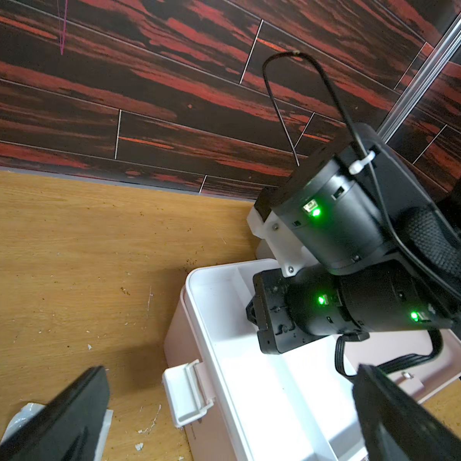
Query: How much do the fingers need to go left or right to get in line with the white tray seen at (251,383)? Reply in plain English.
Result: Something like 2.4 cm right.
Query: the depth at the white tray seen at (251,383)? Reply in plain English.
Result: 25.4 cm or so.
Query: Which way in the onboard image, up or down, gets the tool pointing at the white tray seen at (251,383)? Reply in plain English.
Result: The answer is down.
